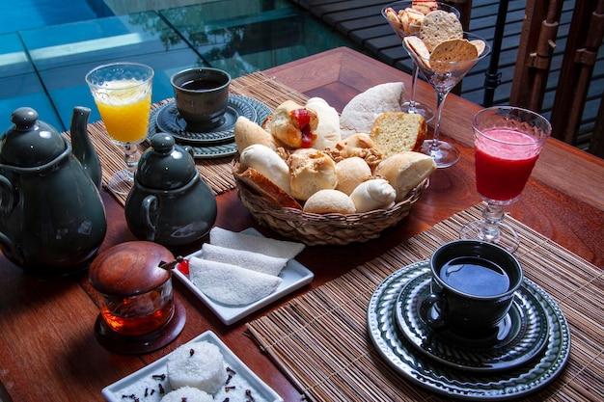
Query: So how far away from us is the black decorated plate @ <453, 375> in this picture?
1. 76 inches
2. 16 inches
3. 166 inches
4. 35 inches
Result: 4.
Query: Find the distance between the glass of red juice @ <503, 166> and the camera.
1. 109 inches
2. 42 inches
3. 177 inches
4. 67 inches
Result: 2.
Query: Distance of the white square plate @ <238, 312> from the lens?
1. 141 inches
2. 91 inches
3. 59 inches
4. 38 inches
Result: 4.
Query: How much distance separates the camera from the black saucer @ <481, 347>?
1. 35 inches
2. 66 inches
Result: 1.
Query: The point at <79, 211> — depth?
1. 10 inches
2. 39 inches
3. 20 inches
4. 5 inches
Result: 2.
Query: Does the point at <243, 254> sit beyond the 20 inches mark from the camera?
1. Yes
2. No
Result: 1.
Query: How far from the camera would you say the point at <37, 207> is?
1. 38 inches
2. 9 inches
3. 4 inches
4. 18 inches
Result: 1.
